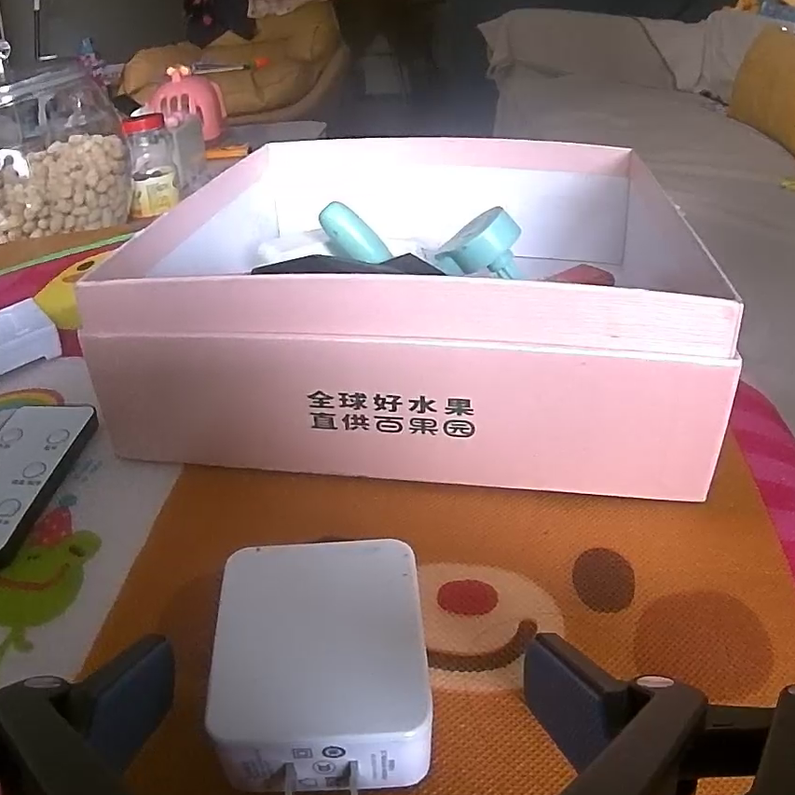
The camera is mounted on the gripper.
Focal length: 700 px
Quick check: width of the white plug-in charger (centimetres)? A rough figure will do. Tell me briefly.
Answer:
Looks like 4 centimetres.
what is distance of the small bottle to the camera
Answer in centimetres. A rough figure will do. Tell me briefly.
Answer:
Estimated at 87 centimetres.
How far is the pink box at column 520, row 385 located from the small bottle at column 152, row 161 (centimetres)? A rough figure will do. Tell me briefly.
Answer:
Approximately 86 centimetres.
What's the range from the camera to the pink box (centimetres)? A rough figure will do. Answer in a sentence.
Answer:
It's roughly 19 centimetres from the lens.
